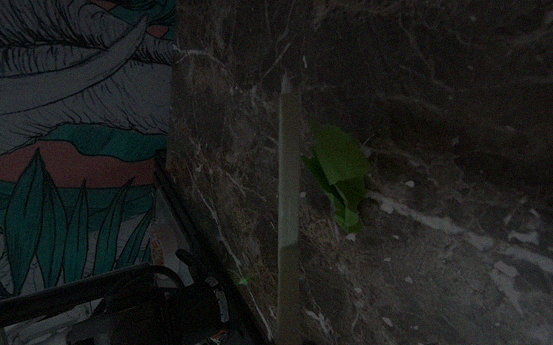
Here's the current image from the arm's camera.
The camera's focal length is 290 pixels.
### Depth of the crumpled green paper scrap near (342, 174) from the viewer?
6.2 in

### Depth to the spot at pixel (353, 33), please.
7.4 in

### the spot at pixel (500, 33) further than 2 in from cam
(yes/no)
yes

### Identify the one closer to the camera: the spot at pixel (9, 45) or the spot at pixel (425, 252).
the spot at pixel (425, 252)

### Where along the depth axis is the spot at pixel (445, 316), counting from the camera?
5.9 in

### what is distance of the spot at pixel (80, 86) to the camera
17.9 in

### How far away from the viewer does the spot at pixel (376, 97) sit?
7.0 in

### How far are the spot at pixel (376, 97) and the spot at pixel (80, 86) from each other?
18.0 in

